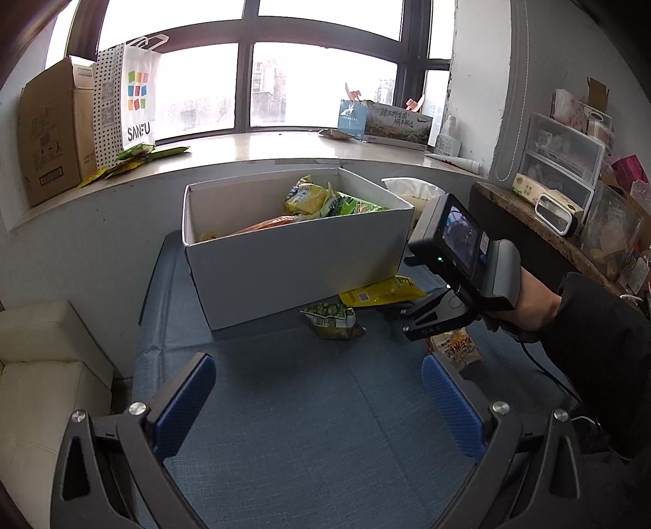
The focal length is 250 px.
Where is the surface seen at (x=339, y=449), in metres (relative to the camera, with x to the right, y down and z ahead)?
(0.016, 0.152, 0.190)

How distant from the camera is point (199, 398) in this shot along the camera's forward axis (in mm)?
87

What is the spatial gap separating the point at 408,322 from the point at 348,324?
0.323 ft

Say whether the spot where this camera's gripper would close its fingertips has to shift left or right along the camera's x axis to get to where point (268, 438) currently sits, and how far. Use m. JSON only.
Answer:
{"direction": "left", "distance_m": 0.048}

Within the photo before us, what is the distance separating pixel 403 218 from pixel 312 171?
20.8 cm

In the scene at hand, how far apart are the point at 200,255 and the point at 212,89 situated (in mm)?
911

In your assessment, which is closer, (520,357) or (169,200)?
(520,357)

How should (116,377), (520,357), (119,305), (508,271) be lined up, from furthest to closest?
(116,377) > (119,305) > (520,357) > (508,271)

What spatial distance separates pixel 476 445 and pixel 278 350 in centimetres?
23.6

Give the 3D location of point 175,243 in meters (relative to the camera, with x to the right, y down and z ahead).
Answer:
(-0.282, -0.074, 0.423)

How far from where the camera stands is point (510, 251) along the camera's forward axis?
0.20 meters

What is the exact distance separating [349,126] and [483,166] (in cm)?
51.4

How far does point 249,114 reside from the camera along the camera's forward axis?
0.79 meters

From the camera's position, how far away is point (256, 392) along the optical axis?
8.96 inches

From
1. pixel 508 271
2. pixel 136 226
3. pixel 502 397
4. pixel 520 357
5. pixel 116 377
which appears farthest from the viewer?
pixel 116 377

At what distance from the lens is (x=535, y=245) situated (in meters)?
0.91

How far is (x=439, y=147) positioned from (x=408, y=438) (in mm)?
927

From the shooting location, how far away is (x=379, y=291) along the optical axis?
0.33 metres

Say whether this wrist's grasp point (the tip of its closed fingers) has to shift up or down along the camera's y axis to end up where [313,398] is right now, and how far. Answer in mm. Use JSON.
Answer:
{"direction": "down", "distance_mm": 81}

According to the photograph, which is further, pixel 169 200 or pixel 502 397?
pixel 169 200

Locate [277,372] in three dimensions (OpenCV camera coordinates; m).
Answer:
(-0.046, 0.096, 0.248)

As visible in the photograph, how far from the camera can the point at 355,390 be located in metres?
0.24

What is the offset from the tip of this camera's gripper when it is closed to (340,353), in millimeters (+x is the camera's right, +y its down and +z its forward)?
(22, 46, 145)

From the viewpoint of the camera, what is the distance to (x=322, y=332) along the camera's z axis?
0.919ft

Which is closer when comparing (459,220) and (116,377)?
(459,220)

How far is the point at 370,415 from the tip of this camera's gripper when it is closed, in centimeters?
14.0

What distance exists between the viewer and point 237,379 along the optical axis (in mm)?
236
